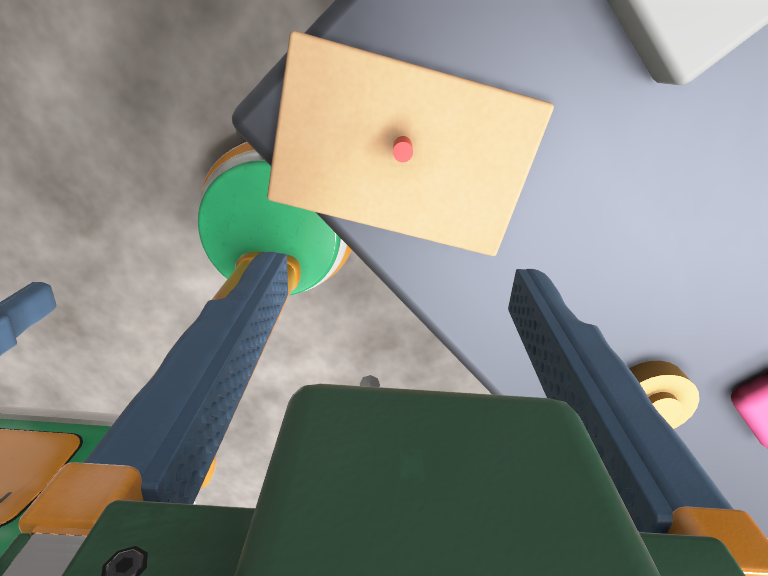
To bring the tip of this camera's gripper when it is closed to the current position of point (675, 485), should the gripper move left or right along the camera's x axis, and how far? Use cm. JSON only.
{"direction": "right", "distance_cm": 4.5}

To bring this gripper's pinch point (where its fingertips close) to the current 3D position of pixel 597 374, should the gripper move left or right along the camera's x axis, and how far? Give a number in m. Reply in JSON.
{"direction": "right", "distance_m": 0.044}

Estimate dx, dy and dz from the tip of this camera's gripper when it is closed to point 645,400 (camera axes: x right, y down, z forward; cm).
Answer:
(5.2, 2.7, -6.6)

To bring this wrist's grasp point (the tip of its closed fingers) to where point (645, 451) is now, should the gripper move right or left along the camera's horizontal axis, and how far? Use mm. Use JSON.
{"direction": "right", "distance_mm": 43}

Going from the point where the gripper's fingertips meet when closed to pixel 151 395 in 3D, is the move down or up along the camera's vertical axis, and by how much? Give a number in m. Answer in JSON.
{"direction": "down", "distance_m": 0.024}

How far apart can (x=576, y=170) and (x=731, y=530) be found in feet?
1.267

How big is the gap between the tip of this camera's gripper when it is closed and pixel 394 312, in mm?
1292

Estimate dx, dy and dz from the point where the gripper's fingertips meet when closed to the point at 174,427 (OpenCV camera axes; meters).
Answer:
(-0.045, 0.028, -0.082)

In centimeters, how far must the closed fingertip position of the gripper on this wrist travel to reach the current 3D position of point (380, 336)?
134.0

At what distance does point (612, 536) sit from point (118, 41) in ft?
4.707

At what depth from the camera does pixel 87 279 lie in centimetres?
144.0

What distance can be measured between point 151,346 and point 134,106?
0.757 meters

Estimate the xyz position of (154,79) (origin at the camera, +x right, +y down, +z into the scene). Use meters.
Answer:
(-0.581, -0.528, 1.177)

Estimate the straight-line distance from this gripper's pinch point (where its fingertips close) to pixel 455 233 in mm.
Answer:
272

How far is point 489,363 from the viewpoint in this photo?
50.7 cm

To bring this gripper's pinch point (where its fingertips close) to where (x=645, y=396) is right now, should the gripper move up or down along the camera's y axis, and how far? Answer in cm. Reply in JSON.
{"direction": "down", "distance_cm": 2.6}

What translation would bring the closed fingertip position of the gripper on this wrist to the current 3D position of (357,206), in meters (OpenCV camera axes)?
(-0.030, -0.071, 0.252)

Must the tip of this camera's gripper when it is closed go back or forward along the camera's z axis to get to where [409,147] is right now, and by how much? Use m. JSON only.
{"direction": "forward", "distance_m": 0.198}

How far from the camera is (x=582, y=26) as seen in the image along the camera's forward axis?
36.3 cm

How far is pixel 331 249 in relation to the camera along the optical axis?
1154 mm
